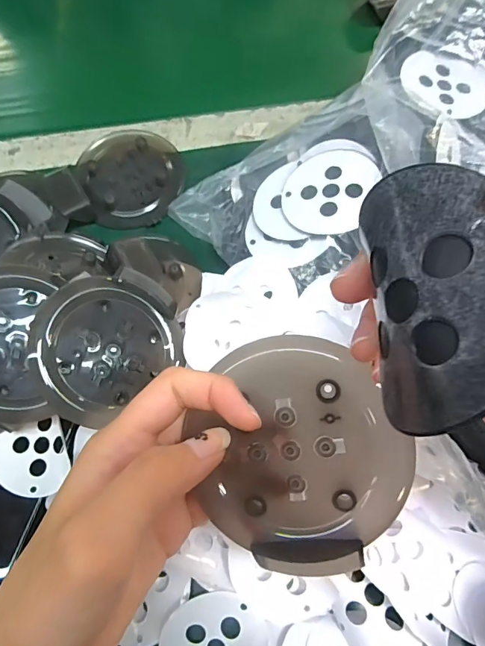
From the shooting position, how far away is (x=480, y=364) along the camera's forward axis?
0.088m

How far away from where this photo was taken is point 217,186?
1.058 feet

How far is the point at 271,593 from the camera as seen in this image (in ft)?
0.697

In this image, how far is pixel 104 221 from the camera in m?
0.337

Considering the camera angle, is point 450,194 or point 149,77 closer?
point 450,194

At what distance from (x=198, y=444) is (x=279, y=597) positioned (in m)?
0.137

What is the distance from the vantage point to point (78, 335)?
0.767 feet

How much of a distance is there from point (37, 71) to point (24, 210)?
21.92 inches

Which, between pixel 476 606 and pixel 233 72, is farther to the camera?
pixel 233 72

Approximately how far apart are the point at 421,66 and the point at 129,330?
0.881 ft

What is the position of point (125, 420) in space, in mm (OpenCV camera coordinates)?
(-44, 37, 151)

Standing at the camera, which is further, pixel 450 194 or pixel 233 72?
pixel 233 72

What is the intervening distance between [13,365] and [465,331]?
0.231 m

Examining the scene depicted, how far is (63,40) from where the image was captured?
2.310 feet

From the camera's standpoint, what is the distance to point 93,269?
288 mm

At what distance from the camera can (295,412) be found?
0.164m

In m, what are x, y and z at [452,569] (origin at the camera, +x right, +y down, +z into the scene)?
(0.117, 0.138, 0.223)

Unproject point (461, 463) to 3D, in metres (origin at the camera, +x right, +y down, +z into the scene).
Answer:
(0.118, 0.077, 0.225)

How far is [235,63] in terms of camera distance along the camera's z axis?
0.823m

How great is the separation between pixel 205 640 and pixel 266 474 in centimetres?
12.0

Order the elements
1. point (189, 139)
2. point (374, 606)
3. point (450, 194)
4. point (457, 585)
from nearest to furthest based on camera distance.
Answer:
1. point (450, 194)
2. point (374, 606)
3. point (457, 585)
4. point (189, 139)

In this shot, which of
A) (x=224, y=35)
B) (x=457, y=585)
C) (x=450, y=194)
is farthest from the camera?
(x=224, y=35)

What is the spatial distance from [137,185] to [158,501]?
0.922 ft
